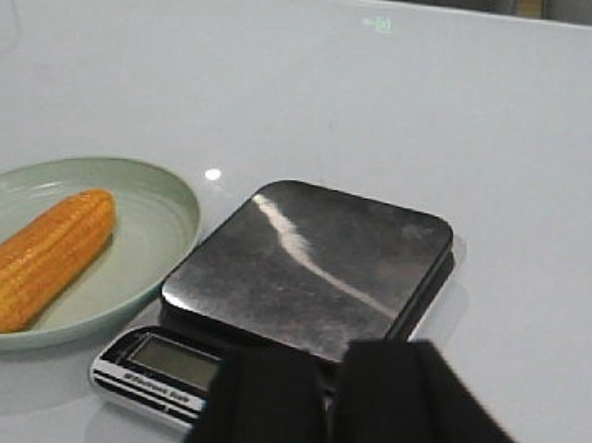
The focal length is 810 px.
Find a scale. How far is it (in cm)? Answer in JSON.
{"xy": [316, 268], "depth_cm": 46.9}
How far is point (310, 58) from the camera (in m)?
0.828
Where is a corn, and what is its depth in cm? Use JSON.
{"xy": [4, 291], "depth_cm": 46.4}
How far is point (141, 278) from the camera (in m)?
0.517
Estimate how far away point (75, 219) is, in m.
0.516
